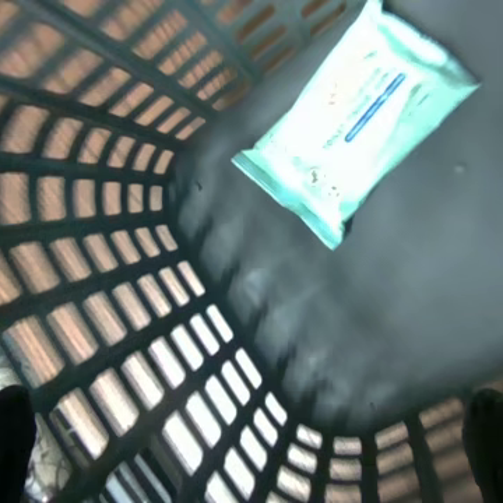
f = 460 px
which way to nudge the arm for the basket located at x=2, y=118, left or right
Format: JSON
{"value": "left"}
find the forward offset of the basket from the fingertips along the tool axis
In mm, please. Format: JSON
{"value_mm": 115}
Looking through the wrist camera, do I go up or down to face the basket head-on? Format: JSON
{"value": "up"}
